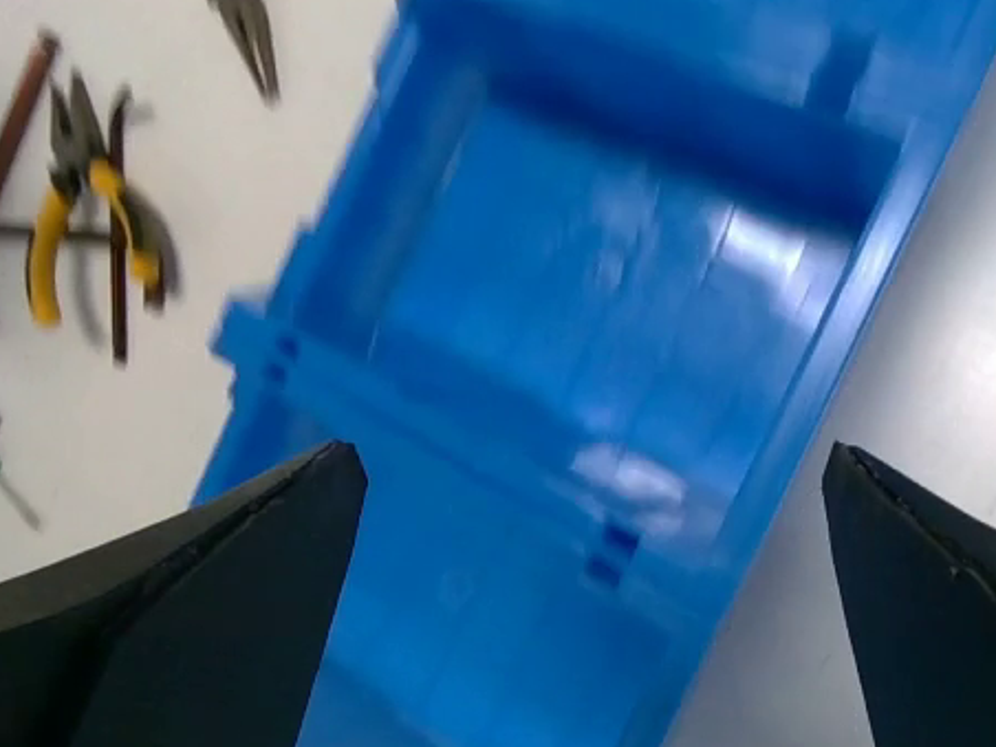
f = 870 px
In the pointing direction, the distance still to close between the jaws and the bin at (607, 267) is 190 mm.
